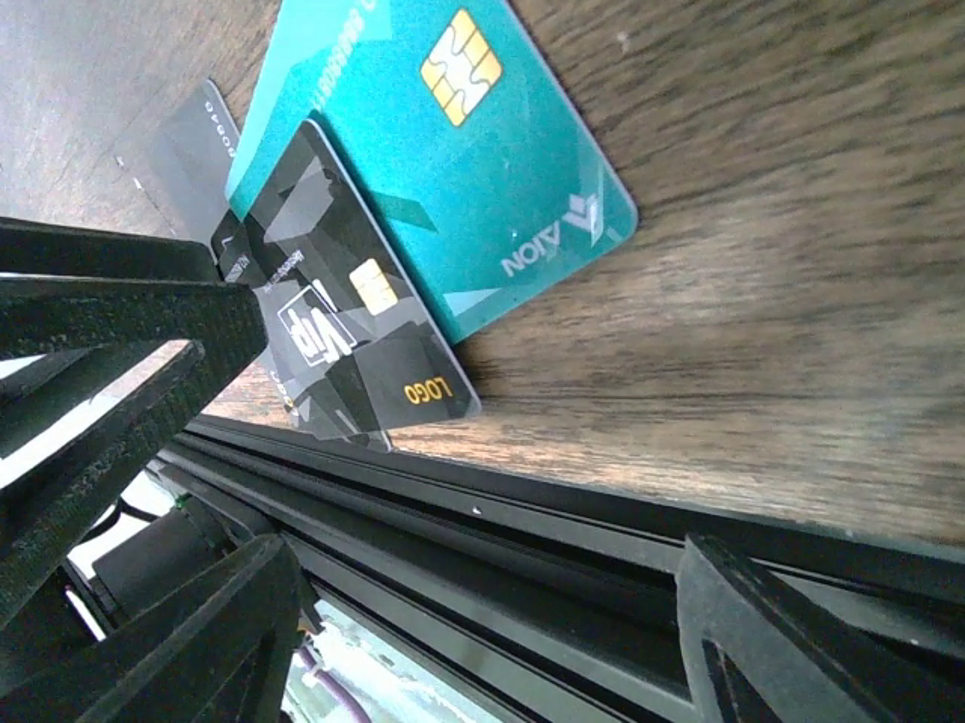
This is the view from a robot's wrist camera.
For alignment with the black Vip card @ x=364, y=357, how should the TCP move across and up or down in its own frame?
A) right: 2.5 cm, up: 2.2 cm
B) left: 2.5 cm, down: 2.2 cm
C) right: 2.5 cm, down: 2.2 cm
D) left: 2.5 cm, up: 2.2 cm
D

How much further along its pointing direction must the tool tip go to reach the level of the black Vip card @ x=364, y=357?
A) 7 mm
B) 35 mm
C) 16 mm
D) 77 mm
B

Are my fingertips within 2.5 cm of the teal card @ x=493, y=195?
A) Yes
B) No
B

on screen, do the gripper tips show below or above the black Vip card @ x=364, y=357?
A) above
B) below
B

